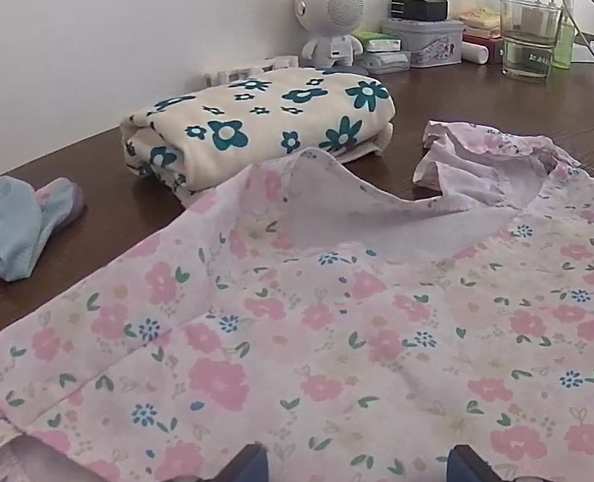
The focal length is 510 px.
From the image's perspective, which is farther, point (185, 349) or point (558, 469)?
point (185, 349)

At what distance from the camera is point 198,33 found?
538 millimetres

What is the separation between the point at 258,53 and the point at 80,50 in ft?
0.70

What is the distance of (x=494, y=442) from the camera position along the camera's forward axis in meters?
0.15

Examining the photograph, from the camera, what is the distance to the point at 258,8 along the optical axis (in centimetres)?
56.7

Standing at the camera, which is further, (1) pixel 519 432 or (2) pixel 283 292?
(2) pixel 283 292

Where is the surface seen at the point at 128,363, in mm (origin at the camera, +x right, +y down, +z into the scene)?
(-67, 46, 190)

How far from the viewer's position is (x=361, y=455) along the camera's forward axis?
14.9 cm

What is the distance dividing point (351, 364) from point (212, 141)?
174 mm

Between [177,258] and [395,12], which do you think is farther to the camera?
[395,12]

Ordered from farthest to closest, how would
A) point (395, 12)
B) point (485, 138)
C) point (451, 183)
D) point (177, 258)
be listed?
point (395, 12) > point (485, 138) > point (451, 183) > point (177, 258)

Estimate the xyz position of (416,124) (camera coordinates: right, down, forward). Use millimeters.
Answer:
(103, -107, 443)

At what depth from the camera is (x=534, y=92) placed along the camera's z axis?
55.5 centimetres

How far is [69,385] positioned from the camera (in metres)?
0.18

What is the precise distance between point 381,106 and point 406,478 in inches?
10.98

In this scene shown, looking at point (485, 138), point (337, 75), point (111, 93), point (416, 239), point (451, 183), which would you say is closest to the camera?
point (416, 239)

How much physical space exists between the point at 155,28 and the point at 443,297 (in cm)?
45.0

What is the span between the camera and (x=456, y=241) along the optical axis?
255mm

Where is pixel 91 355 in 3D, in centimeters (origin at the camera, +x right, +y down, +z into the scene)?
(-8.2, 4.2, 18.7)

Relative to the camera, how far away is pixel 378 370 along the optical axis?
0.583 ft

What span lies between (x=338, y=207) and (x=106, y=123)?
1.186ft

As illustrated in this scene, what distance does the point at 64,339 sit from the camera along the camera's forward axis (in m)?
0.19

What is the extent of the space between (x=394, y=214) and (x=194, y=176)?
0.380 feet
